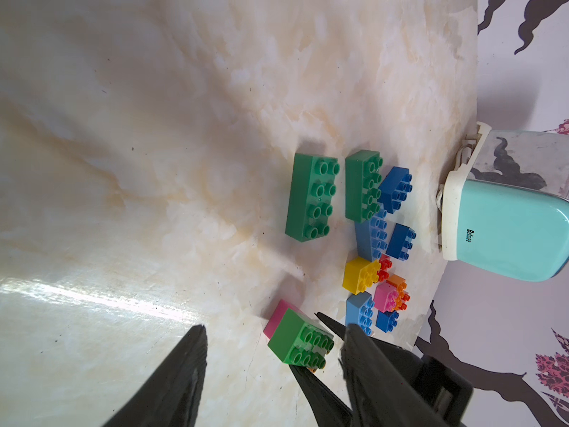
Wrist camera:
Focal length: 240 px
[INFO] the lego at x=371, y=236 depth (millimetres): 277
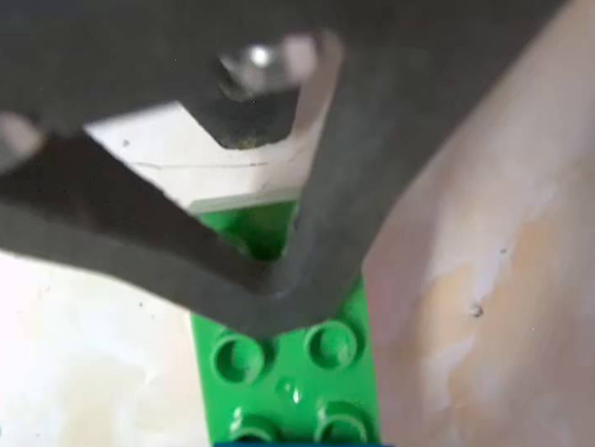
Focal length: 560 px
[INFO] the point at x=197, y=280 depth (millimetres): 78
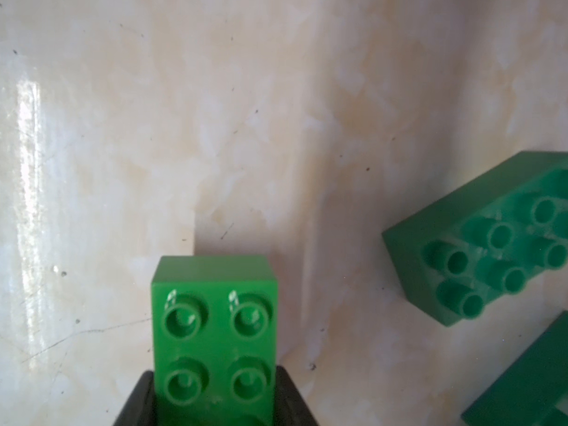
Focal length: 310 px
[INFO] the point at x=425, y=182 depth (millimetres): 135
